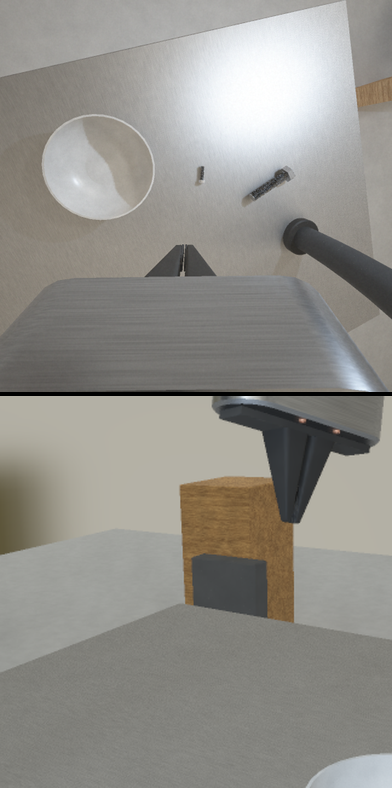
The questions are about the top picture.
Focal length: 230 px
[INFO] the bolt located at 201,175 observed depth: 47.4 centimetres
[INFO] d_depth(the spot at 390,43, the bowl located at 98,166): 100.2 centimetres
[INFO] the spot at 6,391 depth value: 6.3 centimetres
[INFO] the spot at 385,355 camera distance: 198.7 centimetres
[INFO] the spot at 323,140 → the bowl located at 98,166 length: 50.0 centimetres
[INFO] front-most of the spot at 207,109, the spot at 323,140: The spot at 207,109
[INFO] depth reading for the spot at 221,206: 50.8 centimetres
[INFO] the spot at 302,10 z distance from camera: 47.6 centimetres
